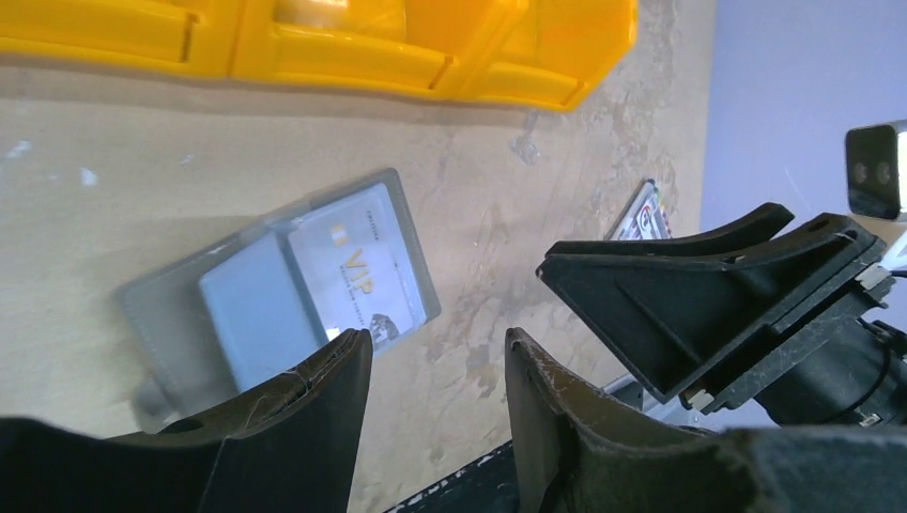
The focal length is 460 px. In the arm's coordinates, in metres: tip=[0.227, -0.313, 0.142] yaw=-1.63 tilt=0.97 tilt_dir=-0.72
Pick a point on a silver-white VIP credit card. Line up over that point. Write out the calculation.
Silver-white VIP credit card: at (348, 245)
Where the gripper would land: (292, 288)
Offset right in the picture ≈ 0.034 m
Offset up in the picture ≈ 0.020 m
Picture right, in the arm's axes = (cos(yaw), sin(yaw)) = (cos(-1.63), sin(-1.63)) = (-0.059, -0.998)
Picture up, in the arm's axes = (-sin(yaw), cos(yaw)) = (0.998, -0.059)
Move = offset right × picture right + offset up × picture up = 0.034 × (-0.059, -0.998) + 0.020 × (0.998, -0.059) = (0.018, -0.035) m
Goal = tip + move = (0.227, -0.313) + (0.018, -0.035) = (0.245, -0.348) m
Distance to move = √(0.018² + (-0.035)²) = 0.039 m
Lined up before moving (within 0.02 m)? 0.039 ≥ 0.02, so no
